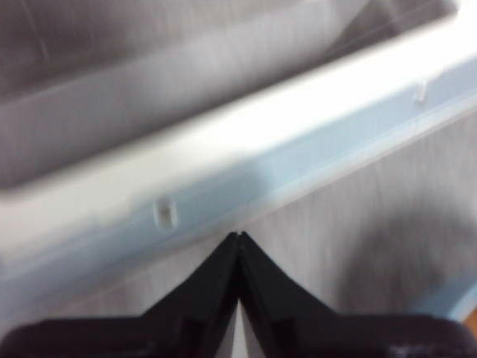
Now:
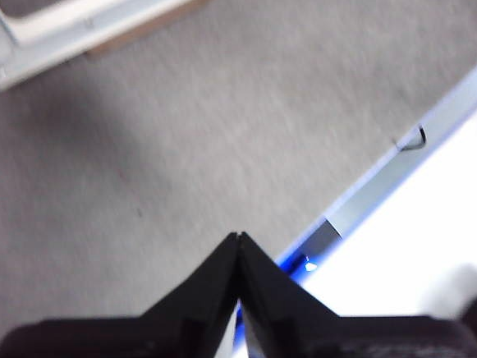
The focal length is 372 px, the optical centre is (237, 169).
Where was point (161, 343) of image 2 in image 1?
on the gripper
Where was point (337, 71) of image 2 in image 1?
out of view
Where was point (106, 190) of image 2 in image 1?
out of view
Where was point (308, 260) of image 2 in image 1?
out of view
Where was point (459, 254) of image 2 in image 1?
out of view
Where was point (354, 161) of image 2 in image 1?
out of view
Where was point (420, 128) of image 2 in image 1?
out of view
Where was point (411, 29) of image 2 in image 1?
out of view
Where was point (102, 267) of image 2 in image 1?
out of view
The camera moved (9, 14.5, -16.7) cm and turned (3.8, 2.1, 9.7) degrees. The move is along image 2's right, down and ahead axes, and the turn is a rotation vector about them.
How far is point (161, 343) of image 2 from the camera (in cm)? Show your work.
In image 1: it moves with the camera, so can't triangulate
Depth by eye ≈ 5.3 cm
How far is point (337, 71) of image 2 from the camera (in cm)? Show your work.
In image 1: out of view, so can't triangulate
Depth by eye ≈ 39.8 cm
